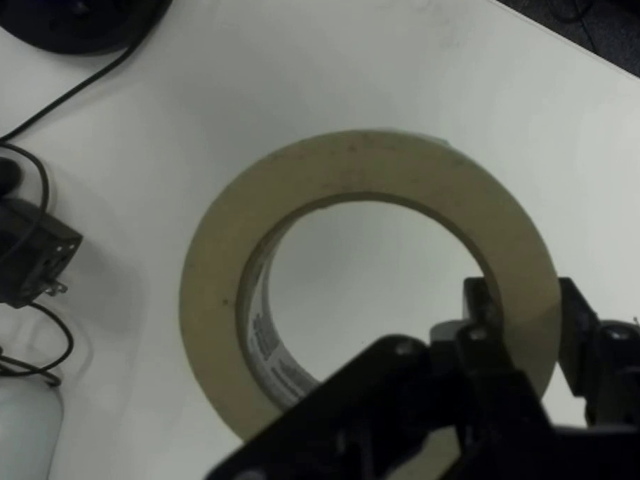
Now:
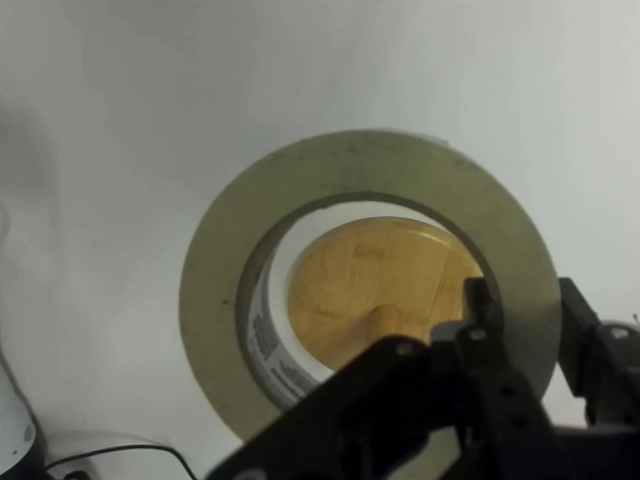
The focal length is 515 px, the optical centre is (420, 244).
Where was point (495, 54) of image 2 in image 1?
hidden
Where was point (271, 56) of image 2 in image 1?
[342, 237]
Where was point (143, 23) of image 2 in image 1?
hidden
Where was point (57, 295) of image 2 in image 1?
[116, 431]
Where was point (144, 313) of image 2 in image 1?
[189, 455]
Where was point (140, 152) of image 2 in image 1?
hidden
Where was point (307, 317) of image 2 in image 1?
hidden
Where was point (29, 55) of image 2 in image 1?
[150, 226]
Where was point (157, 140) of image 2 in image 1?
hidden
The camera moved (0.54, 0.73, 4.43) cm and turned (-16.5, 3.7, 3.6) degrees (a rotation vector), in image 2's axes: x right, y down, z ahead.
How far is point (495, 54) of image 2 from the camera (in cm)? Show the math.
In image 1: hidden, so can't triangulate
Depth ≈ 31.5 cm
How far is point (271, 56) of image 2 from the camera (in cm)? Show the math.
In image 1: (342, 237)
Lens distortion: small
Corrected for the turn = (342, 237) rotated by (16.5, -3.7, -3.6) degrees = (298, 89)
Disparity in y = 89 − 56 = 33 px
Pixels from centre = 89 − 244 = -155 px
Depth = (focal length × move down − pixels from centre × move ahead) / disparity = (515 × 0.73 − (-155) × 4.43) / 33 = (375.95 − (-686.65)) / 33 = 1062.6 / 33 = 32.2 cm
